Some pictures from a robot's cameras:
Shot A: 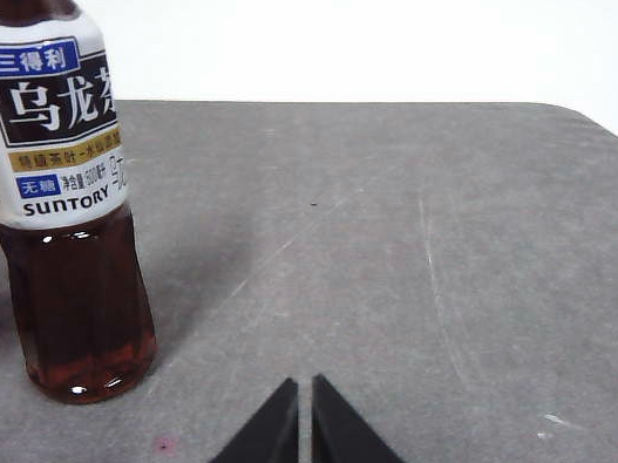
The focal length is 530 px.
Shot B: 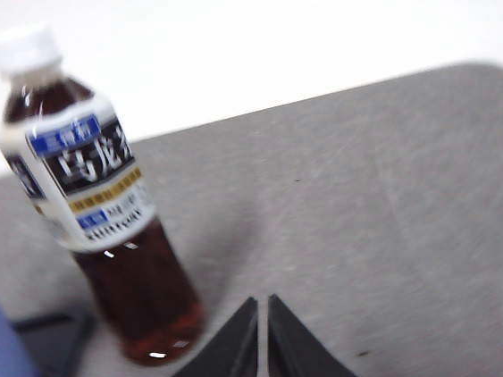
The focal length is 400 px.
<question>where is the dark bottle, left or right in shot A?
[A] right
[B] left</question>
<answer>B</answer>
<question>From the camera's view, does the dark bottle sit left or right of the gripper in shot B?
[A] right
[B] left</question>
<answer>B</answer>
